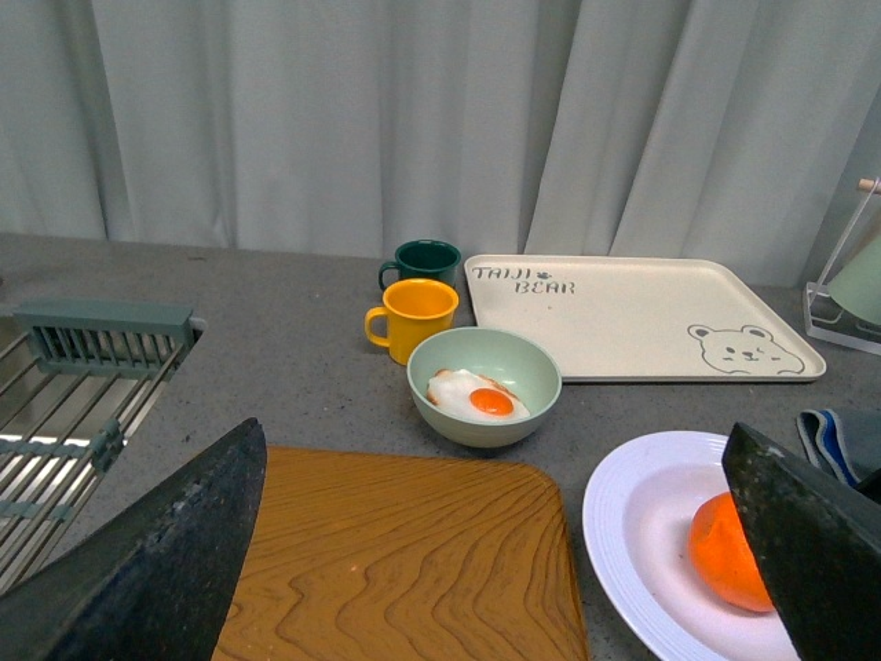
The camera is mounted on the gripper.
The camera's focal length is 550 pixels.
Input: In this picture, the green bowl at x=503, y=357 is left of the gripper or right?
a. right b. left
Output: a
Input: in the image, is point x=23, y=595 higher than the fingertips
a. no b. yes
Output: a
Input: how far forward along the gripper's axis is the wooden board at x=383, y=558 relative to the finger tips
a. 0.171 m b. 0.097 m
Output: a
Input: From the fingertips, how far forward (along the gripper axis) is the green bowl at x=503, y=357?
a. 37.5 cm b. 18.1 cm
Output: a
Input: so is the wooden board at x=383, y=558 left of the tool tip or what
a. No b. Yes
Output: b
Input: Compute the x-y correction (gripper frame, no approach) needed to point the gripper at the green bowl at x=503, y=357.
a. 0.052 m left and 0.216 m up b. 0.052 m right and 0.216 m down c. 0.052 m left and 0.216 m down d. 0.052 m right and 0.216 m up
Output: b
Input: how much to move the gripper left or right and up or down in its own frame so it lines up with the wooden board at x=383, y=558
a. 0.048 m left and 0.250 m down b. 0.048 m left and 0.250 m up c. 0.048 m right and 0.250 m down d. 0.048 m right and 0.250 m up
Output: a
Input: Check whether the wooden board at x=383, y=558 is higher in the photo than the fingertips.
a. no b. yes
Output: a
